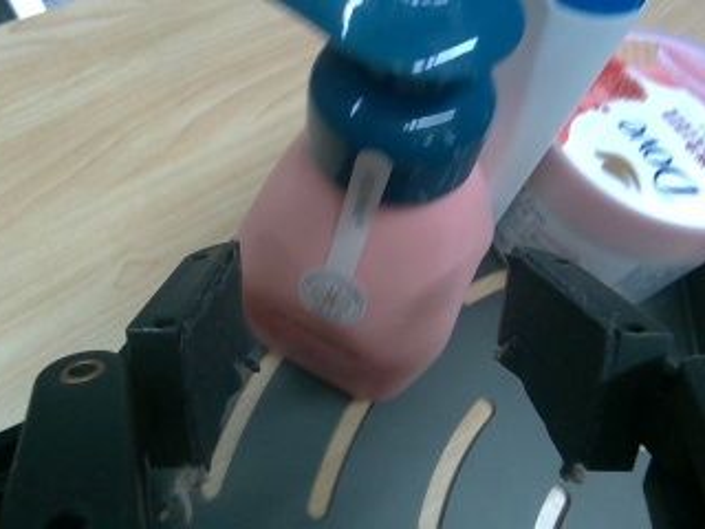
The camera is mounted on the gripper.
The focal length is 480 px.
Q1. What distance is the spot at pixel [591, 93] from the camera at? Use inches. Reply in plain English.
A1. It's roughly 7.0 inches from the lens.

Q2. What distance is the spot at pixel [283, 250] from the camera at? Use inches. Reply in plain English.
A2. It's roughly 5.7 inches from the lens.

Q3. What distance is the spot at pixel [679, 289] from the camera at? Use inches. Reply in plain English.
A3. It's roughly 8.8 inches from the lens.

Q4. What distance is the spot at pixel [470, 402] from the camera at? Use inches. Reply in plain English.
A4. It's roughly 7.7 inches from the lens.

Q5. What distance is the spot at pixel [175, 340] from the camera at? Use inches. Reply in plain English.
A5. It's roughly 2.8 inches from the lens.

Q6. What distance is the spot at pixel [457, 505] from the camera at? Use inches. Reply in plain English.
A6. It's roughly 7.0 inches from the lens.

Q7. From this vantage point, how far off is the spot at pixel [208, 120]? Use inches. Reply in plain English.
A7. Around 9.9 inches.

